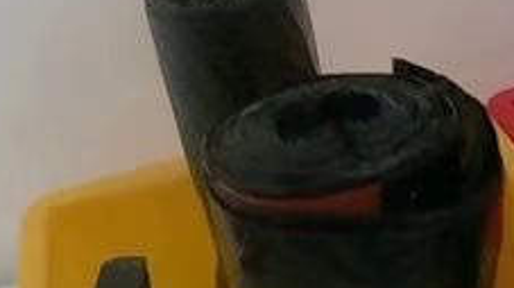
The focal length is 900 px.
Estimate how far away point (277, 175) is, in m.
0.146
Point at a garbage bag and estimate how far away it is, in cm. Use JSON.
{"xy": [354, 184], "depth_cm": 14.3}
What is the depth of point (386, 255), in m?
0.144
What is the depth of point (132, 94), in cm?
39.2
